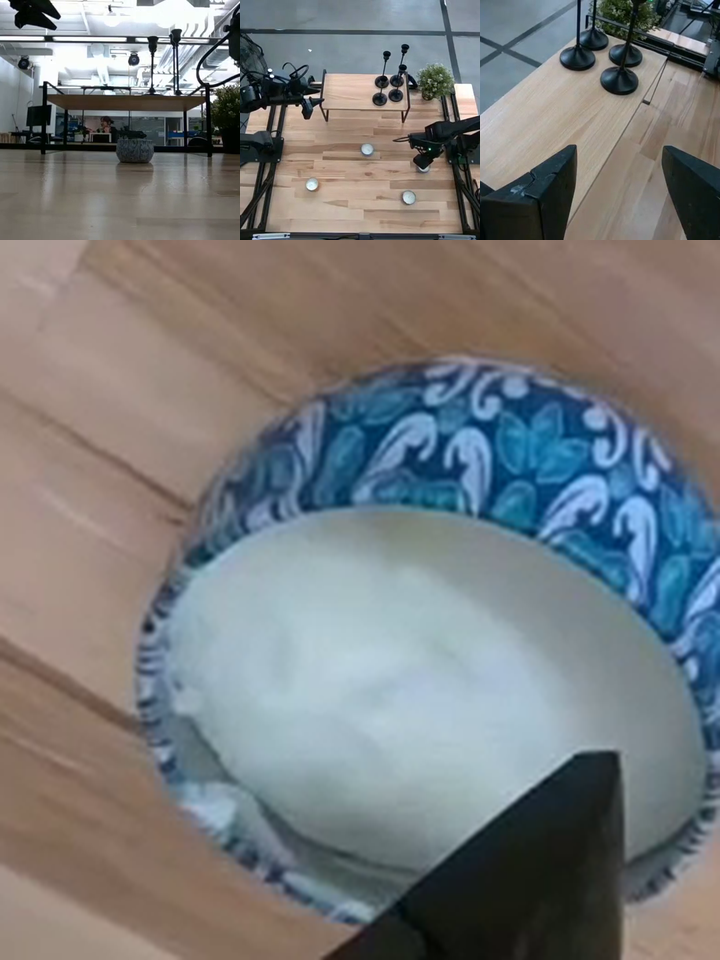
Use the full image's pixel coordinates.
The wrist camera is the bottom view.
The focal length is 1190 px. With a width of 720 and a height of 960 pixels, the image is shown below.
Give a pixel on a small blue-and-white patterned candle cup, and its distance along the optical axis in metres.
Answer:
(449, 630), 0.125 metres

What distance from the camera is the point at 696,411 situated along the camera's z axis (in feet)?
0.460

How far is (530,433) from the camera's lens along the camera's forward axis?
0.120 m

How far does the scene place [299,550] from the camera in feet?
0.402

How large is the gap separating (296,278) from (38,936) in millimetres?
138

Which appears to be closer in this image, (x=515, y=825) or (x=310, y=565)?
(x=515, y=825)

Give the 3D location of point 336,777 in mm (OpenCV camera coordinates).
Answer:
(-2, 20, 141)

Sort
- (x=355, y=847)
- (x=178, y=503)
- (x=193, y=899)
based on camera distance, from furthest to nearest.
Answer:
(x=193, y=899) → (x=178, y=503) → (x=355, y=847)

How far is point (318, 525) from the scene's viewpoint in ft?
0.393

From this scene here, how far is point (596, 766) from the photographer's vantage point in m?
0.100

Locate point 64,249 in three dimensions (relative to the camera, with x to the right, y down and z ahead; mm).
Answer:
(-33, -41, 154)

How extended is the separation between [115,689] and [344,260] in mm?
79

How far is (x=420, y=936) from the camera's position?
0.235ft

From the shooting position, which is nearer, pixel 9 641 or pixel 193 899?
pixel 9 641

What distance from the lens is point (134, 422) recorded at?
0.165 m

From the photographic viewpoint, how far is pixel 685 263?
131 mm

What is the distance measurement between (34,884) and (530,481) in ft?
0.465
